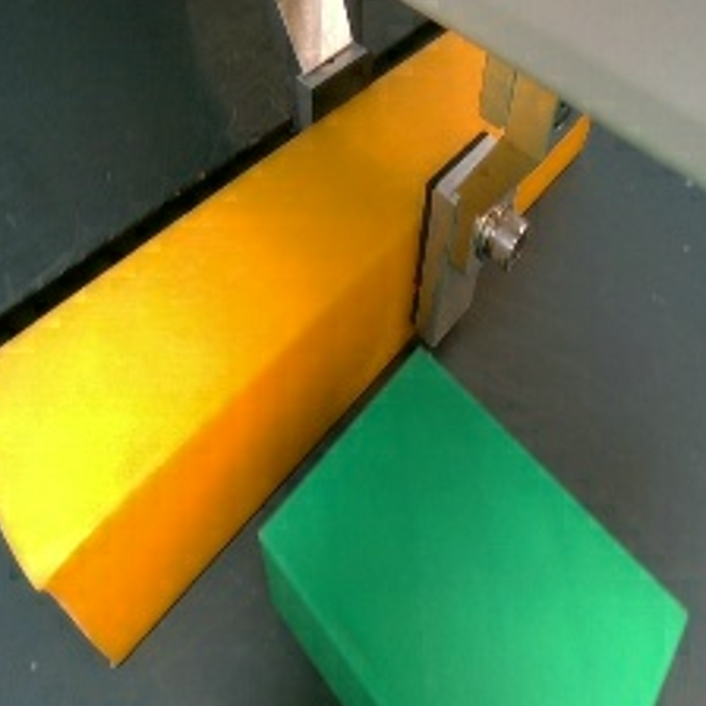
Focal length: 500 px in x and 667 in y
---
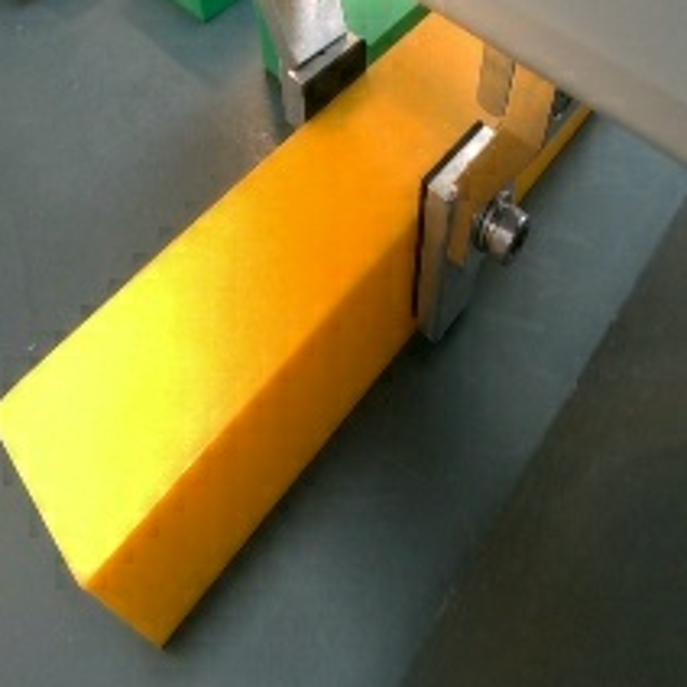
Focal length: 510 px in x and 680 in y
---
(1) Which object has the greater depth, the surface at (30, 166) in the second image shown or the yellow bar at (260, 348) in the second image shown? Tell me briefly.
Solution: Probably the surface at (30, 166) in the second image shown.
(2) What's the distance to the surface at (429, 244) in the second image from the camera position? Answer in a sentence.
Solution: I'd say 4.5 inches.
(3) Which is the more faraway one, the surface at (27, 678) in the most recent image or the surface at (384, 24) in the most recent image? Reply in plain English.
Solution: The surface at (384, 24) in the most recent image, I'd say.
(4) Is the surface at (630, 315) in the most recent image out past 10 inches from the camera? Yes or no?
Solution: No.
